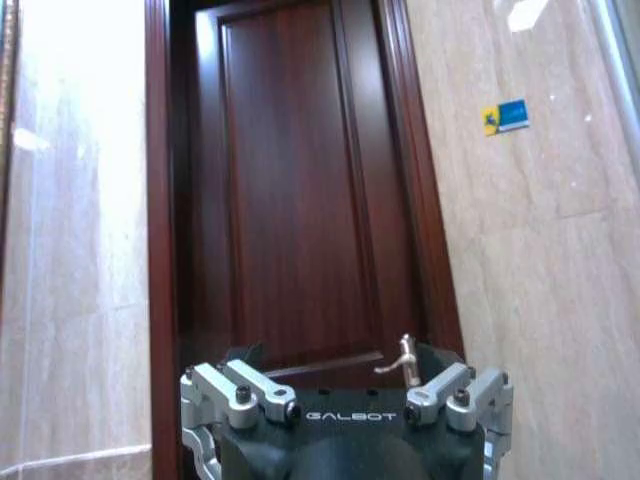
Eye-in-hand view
Of the spot at pixel <36, 173> and the spot at pixel <572, 180>, the one sitting further away is the spot at pixel <36, 173>.
The estimated distance from the spot at pixel <36, 173> to the spot at pixel <572, 180> is 63 inches.
The estimated depth of the spot at pixel <177, 91> from the camera is 43 inches.
Along the optical axis, the spot at pixel <211, 54> lies beyond the spot at pixel <468, 242> by 13 inches.
In camera coordinates, the spot at pixel <401, 31> has a depth of 39 inches.
The spot at pixel <102, 404> appears at a camera distance of 36 inches.
